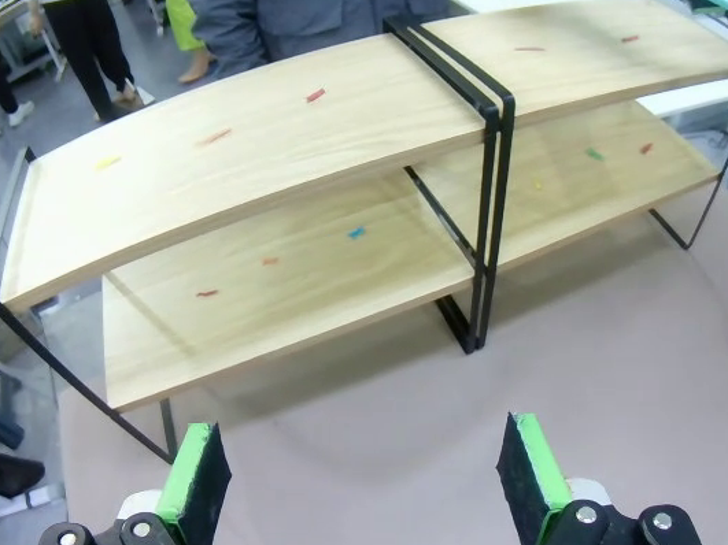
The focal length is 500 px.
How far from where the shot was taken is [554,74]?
1.312ft

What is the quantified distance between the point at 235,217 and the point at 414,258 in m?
0.230

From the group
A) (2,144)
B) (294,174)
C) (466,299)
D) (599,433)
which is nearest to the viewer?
(294,174)

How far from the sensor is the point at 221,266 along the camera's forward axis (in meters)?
0.545

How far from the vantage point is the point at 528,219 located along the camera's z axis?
0.535 m

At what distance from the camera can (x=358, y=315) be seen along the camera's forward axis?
18.97 inches

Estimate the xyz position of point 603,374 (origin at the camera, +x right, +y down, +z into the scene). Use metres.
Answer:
(0.307, 0.127, 0.576)

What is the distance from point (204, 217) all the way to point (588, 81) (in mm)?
343

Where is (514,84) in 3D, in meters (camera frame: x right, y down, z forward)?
(0.129, -0.161, 0.391)

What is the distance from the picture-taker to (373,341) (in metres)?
0.644

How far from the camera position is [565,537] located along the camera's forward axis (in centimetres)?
8.0

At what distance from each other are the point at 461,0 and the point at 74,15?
1.833 meters

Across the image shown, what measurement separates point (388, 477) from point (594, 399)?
0.270 meters

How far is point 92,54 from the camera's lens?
212.2cm

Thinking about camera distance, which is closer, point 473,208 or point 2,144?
point 473,208

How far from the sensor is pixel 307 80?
43.1cm

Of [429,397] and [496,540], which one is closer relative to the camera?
[496,540]

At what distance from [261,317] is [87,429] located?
350 mm

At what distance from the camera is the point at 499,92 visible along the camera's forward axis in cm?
35.9

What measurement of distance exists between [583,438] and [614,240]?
329 millimetres

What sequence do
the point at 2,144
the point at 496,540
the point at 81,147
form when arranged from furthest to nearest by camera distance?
the point at 2,144 > the point at 496,540 > the point at 81,147

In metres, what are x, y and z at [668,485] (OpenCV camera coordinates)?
(0.364, 0.247, 0.474)

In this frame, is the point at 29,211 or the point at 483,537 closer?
the point at 29,211
